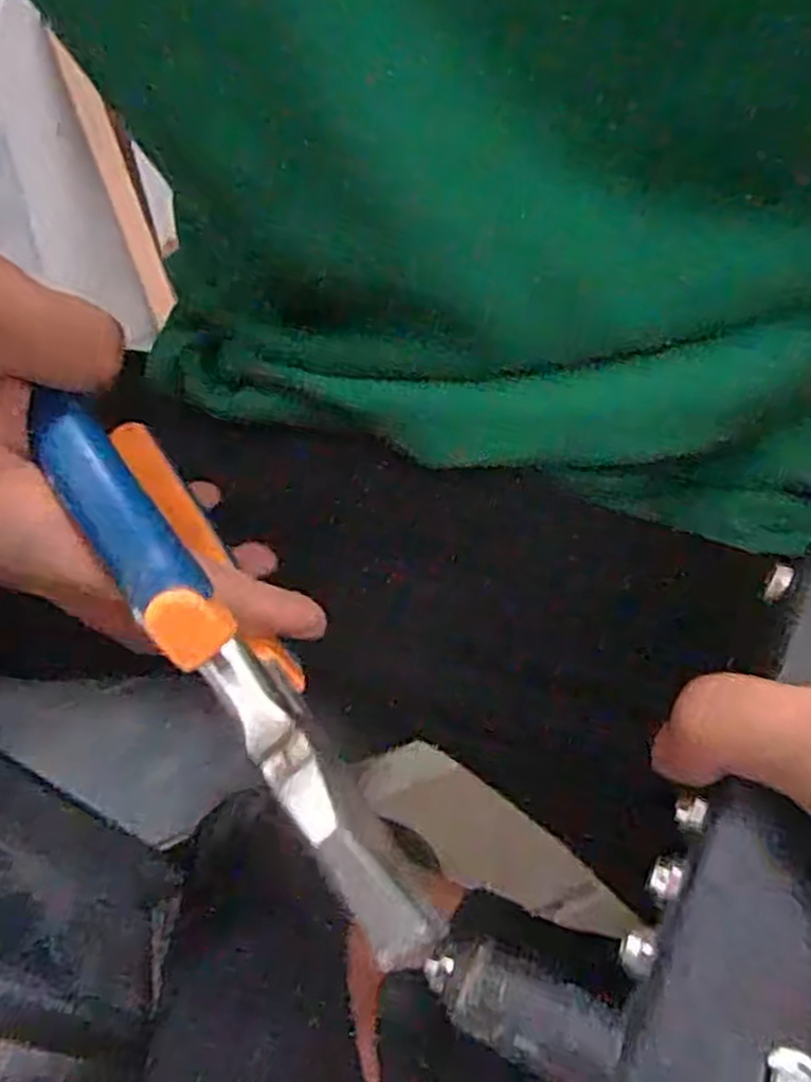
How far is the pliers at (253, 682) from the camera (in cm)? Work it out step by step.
Edge pixels: (48, 389), (422, 964)
Real size parallel to the image plane ~ 16.0 cm
Size in pixels = sqrt((422 - 48)**2 + (964 - 389)**2) = 686 px
Focal length ~ 830 px
Depth = focal length * real size / size in pixels = 830 * 16.0 / 686 = 19.4 cm
